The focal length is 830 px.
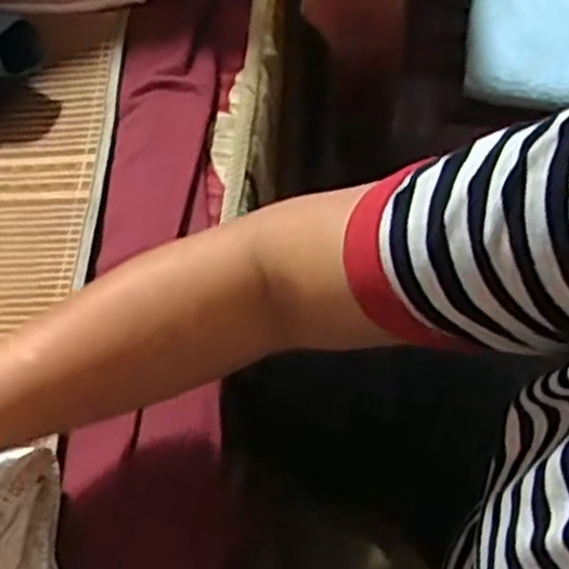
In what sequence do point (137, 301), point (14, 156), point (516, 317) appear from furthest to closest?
point (14, 156) > point (137, 301) > point (516, 317)

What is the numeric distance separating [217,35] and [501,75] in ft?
0.814

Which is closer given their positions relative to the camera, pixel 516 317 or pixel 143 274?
pixel 516 317

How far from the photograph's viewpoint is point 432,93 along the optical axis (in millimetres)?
816

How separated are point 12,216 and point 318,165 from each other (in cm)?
36.5

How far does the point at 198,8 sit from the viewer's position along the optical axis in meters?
0.688

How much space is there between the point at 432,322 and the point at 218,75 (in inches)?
14.30

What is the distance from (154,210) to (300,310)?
206mm

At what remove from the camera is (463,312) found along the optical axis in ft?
1.163

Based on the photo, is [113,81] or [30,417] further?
[113,81]

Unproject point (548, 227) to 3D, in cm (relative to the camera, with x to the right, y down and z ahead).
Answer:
(9.6, -2.0, 30.6)

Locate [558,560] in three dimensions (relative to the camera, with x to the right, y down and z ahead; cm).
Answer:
(10.7, 10.8, 32.0)

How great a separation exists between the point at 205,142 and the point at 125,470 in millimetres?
263

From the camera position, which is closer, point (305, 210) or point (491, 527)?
point (491, 527)

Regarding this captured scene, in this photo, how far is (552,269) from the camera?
1.031ft

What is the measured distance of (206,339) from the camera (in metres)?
0.423

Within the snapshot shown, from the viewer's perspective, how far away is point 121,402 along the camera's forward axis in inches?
17.05

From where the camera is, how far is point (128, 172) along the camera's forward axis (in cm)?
61.0

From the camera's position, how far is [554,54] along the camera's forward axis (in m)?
0.748

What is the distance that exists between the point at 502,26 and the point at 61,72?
0.389 metres

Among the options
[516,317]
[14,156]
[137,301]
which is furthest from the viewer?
[14,156]

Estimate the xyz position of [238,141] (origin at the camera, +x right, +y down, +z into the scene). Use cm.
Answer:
(-3.5, -10.8, 63.8)

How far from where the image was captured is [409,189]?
1.191 ft
